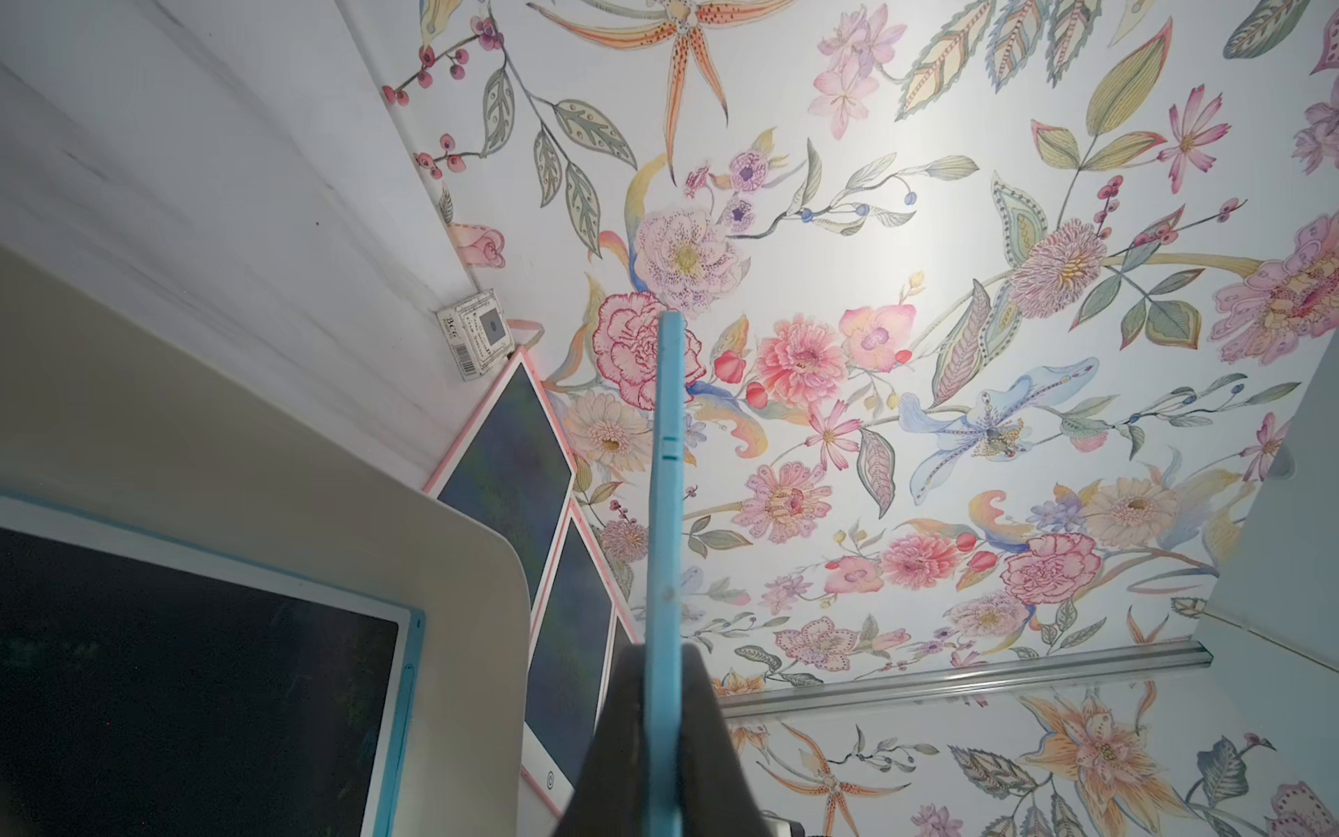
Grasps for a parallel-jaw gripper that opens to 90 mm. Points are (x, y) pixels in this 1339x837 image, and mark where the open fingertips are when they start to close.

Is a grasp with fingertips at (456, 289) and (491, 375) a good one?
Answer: Yes

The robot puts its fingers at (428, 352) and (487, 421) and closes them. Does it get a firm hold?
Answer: No

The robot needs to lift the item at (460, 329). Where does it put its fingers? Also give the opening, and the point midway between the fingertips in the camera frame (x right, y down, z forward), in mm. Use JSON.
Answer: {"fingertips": [[457, 289], [492, 374]], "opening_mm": 85, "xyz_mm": [-189, -72, 472]}

